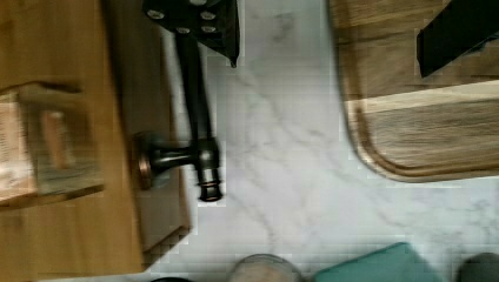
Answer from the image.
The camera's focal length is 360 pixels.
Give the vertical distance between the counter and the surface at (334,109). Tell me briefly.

Its height is 0.0 cm.

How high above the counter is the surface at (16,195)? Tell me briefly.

It's 16.9 cm up.

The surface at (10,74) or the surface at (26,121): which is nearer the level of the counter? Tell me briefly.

The surface at (10,74) is lower.

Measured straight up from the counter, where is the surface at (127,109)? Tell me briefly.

It's 10.9 cm up.

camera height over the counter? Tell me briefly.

It's 38.8 cm up.

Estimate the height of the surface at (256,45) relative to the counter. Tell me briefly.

It's 0.0 cm up.

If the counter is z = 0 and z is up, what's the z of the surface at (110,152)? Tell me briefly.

Its height is 12.8 cm.

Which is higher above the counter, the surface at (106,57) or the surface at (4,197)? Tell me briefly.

The surface at (4,197) is higher.

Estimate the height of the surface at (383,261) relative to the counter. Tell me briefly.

Its height is 2.1 cm.

